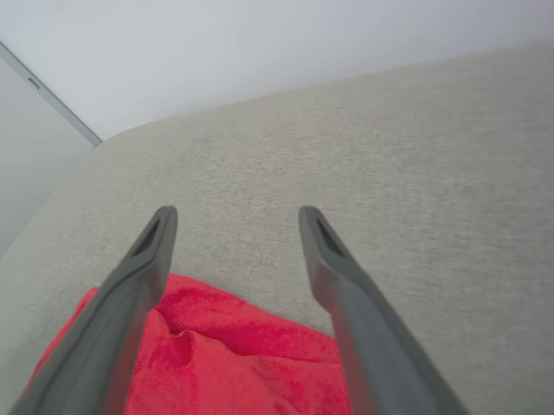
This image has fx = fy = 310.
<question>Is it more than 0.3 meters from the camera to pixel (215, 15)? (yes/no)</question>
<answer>yes</answer>
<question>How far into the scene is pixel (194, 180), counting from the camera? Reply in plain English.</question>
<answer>That's 0.345 meters.</answer>
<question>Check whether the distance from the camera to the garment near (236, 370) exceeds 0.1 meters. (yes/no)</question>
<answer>yes</answer>
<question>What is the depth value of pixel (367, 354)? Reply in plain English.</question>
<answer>Pixel (367, 354) sits about 0.065 meters away.</answer>
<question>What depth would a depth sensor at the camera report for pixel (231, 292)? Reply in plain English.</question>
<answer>0.231 meters from the camera.</answer>
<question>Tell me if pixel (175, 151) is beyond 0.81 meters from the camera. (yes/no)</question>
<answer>no</answer>
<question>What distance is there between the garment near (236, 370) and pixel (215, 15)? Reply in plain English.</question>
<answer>Straight line: 0.557 meters.</answer>
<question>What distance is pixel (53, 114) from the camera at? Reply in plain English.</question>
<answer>0.868 meters.</answer>
